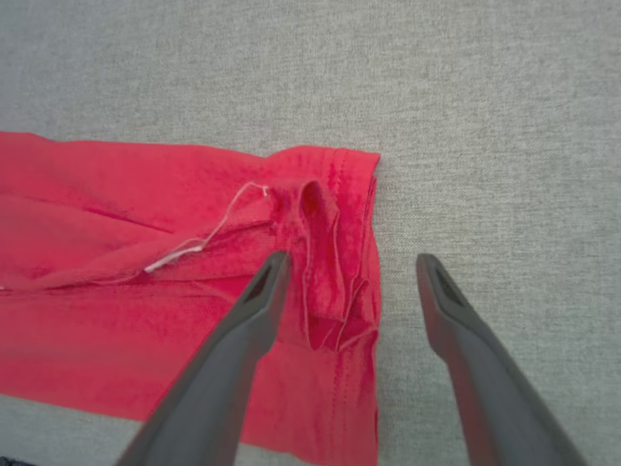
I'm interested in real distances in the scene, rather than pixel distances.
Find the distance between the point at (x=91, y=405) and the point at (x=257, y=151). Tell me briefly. About 6 inches apart.
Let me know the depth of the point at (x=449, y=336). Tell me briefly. Looks like 3 inches.
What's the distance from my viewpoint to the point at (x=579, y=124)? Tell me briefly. 5 inches or so.
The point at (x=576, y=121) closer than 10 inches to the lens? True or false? True
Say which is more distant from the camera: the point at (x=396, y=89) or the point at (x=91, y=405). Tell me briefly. The point at (x=91, y=405).
